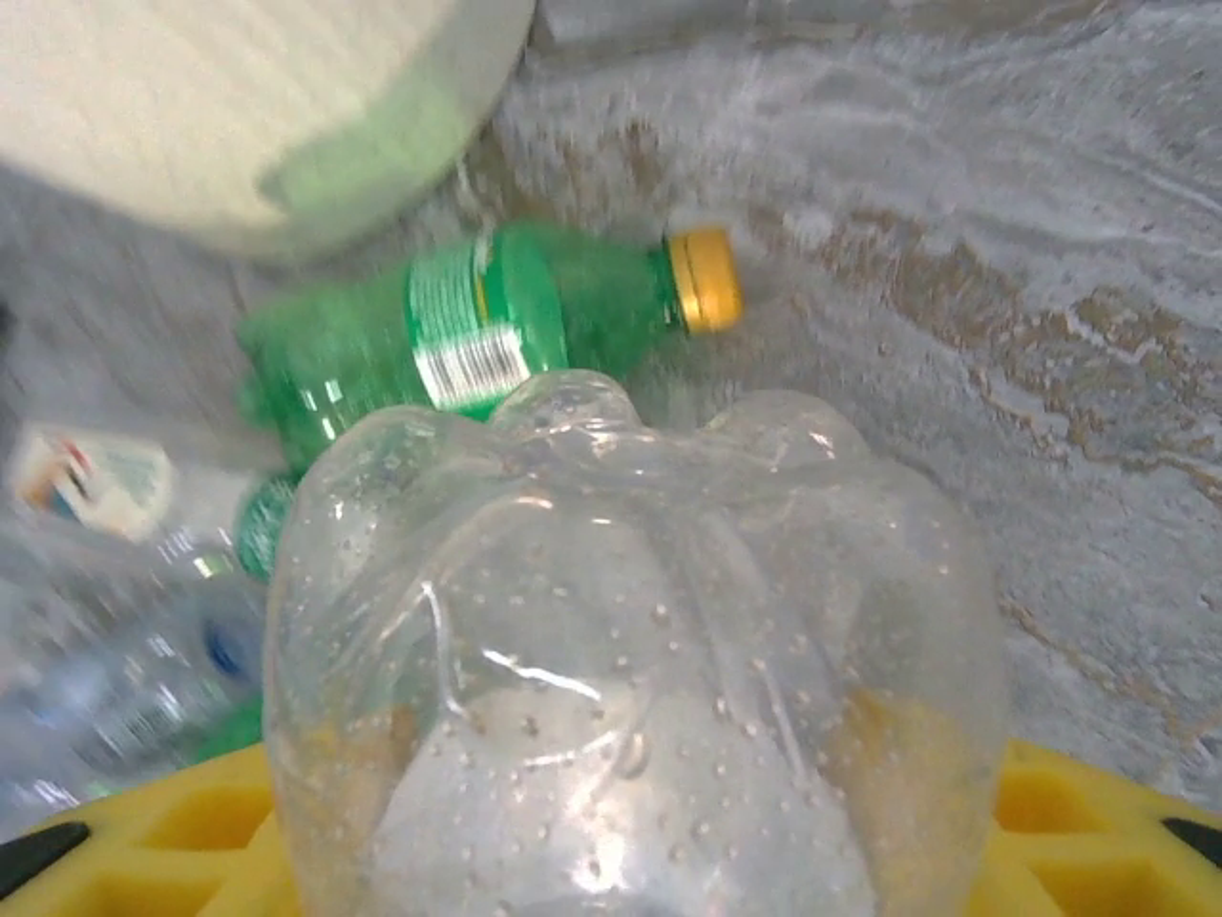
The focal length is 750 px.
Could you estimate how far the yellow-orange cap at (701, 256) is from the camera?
21.2 centimeters

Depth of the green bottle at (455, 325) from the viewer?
21.0 centimeters

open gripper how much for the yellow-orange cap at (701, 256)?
1.7 centimeters

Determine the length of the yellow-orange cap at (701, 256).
3.0 centimeters

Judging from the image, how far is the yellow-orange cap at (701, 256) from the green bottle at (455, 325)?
7.2 centimeters

